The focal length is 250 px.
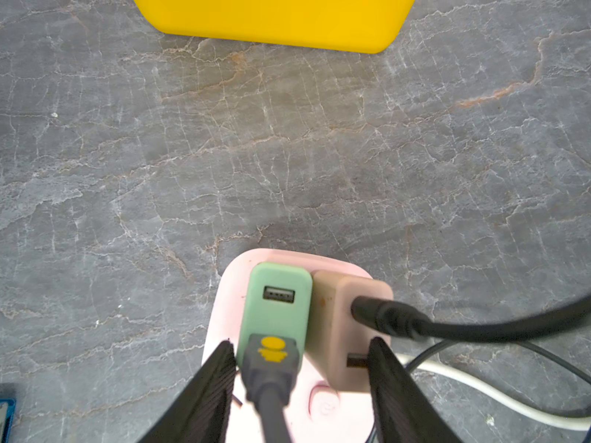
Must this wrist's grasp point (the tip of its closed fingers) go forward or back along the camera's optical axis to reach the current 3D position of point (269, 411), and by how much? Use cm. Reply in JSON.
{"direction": "back", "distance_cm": 3.1}

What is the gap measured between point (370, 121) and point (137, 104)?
0.18m

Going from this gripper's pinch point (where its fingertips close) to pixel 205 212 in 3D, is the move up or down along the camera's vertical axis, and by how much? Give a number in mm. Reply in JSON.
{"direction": "up", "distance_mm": 54}

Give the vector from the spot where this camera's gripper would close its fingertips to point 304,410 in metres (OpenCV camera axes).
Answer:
(0.004, 0.044, 0.037)

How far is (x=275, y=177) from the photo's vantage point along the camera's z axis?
0.18 meters

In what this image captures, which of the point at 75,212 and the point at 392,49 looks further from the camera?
the point at 392,49

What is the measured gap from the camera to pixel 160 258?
17.1cm

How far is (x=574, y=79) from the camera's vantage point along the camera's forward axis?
20.8 centimetres

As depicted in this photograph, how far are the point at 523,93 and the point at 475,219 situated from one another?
0.11 metres

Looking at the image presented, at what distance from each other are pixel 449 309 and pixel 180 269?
0.610ft

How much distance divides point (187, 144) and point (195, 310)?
11.1cm

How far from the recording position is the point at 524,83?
0.20 m

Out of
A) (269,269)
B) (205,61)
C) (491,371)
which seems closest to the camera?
(269,269)

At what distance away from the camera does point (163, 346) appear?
162 millimetres

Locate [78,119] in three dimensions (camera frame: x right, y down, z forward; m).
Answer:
(-0.162, -0.071, 0.185)

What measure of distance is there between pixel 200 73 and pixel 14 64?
14.1 cm

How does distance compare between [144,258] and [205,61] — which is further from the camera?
[205,61]

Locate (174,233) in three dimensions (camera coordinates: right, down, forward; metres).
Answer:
(-0.084, 0.007, 0.174)

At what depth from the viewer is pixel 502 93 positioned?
203 mm

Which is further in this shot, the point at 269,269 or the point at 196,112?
the point at 196,112

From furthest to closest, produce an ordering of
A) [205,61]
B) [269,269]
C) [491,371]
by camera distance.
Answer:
1. [205,61]
2. [491,371]
3. [269,269]

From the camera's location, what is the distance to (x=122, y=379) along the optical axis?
15.8 cm

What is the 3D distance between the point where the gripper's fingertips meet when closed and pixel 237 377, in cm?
5.4

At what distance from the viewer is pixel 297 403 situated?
0.13 meters

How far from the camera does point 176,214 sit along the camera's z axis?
0.18 metres

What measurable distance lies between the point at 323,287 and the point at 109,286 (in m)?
0.15

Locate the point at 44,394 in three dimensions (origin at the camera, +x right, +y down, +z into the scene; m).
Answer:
(-0.152, 0.098, 0.155)
